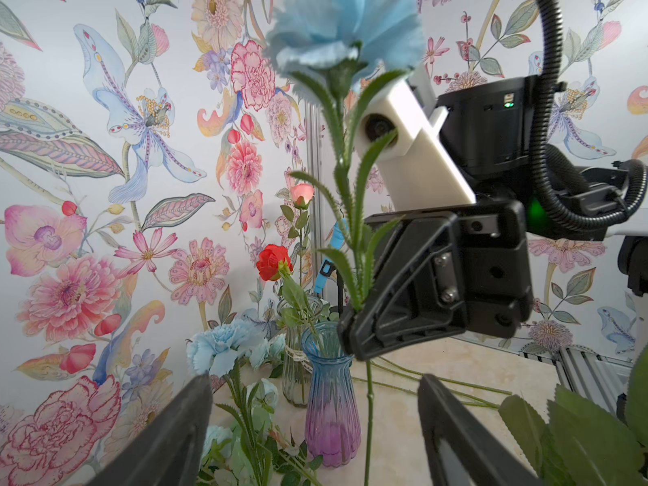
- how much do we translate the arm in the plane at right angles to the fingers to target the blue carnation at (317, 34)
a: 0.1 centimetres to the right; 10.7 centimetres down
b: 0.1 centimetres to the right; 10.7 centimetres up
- b
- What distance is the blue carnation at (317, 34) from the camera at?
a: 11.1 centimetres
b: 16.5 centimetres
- a
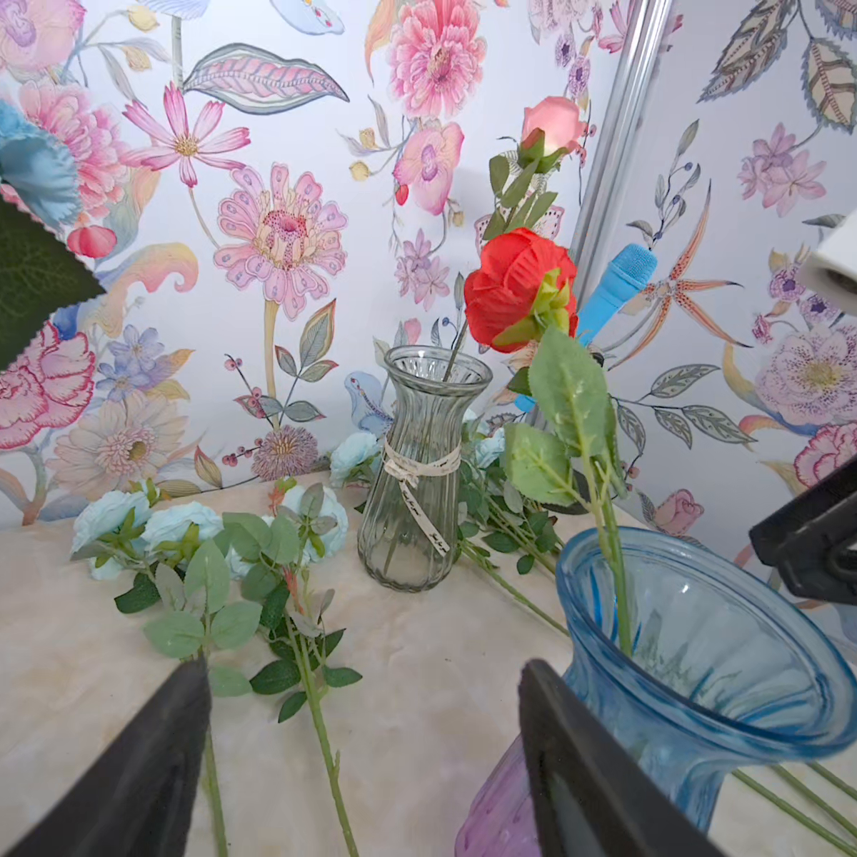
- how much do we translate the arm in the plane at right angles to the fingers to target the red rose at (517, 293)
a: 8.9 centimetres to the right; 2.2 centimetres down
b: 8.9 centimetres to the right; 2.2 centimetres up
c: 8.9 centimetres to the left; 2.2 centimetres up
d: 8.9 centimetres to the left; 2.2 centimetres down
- b
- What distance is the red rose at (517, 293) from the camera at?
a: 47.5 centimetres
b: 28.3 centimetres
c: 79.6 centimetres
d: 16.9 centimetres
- b
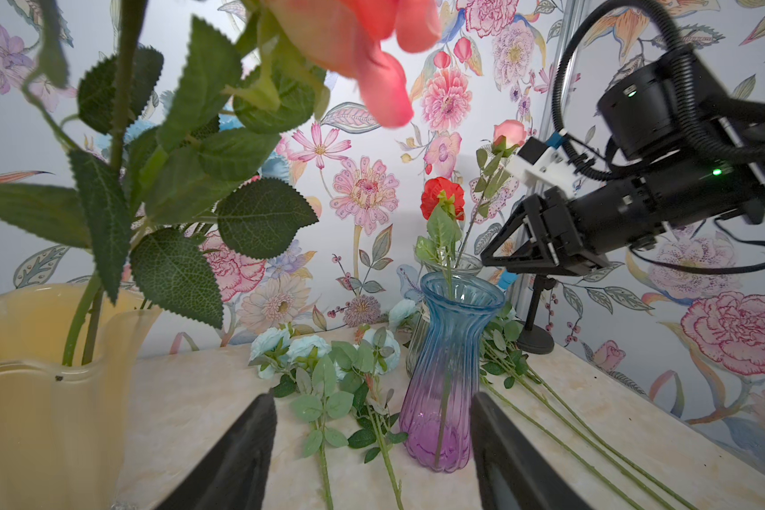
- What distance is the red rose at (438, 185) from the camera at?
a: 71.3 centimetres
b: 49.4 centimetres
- b
